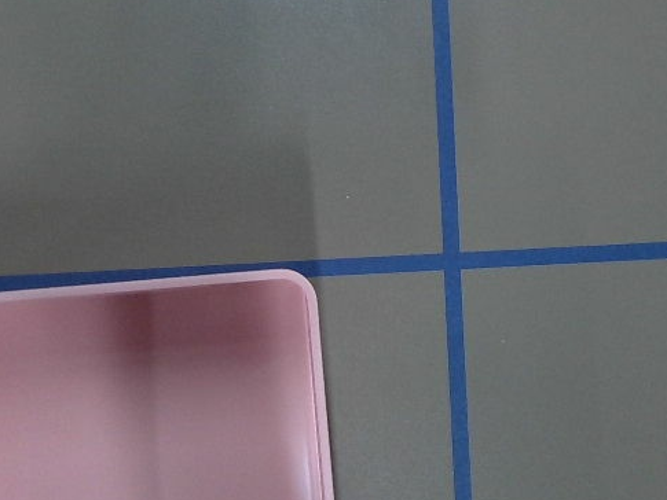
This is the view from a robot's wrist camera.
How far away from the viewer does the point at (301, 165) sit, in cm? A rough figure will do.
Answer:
About 38 cm
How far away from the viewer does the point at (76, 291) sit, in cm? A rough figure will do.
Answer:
About 28 cm
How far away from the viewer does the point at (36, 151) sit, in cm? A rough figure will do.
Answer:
About 38 cm
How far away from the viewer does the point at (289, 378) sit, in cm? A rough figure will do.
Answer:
About 38 cm
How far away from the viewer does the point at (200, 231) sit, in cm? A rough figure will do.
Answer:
About 38 cm
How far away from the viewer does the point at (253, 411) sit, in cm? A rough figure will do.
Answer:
About 38 cm
